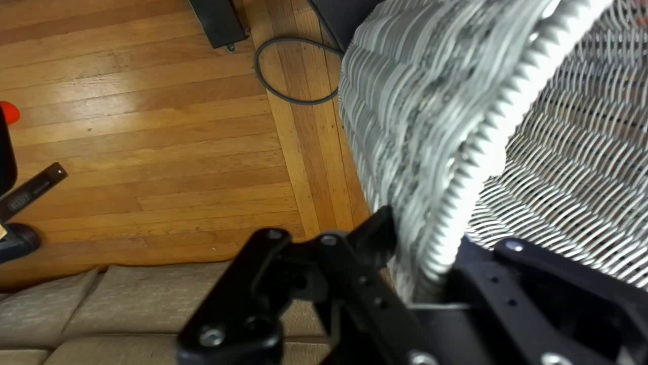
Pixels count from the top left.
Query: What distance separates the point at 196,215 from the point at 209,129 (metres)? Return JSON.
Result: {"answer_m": 0.327}
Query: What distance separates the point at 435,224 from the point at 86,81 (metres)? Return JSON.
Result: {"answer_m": 1.101}
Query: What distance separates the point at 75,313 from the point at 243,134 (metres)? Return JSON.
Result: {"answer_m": 0.835}
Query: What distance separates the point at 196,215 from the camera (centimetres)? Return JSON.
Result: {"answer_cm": 119.7}
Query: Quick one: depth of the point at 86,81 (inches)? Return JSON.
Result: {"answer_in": 37.6}
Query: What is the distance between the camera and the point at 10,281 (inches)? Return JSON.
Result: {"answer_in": 56.6}
